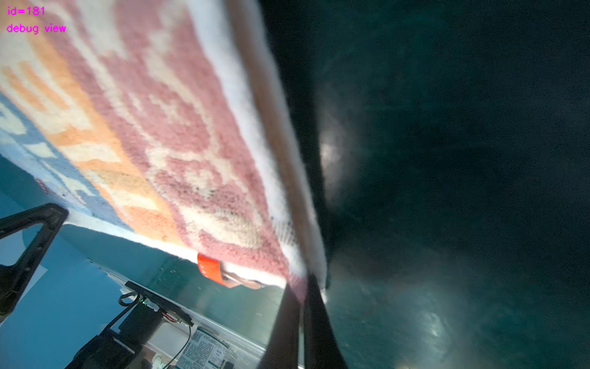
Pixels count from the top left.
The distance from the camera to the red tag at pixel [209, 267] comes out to 0.127 m.
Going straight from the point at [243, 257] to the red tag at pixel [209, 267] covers 0.040 m.
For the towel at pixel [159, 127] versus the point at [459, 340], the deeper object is the point at [459, 340].
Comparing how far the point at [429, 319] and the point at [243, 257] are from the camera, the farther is the point at [243, 257].
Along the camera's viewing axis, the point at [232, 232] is 0.091 m out.
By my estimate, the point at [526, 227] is 0.046 m from the camera.
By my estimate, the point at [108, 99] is 0.060 m from the camera.
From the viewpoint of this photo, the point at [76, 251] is 0.570 m away.
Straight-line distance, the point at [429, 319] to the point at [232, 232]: 0.086 m.
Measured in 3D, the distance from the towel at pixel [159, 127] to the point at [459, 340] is 0.130 m.
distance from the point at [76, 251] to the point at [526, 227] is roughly 0.863 m
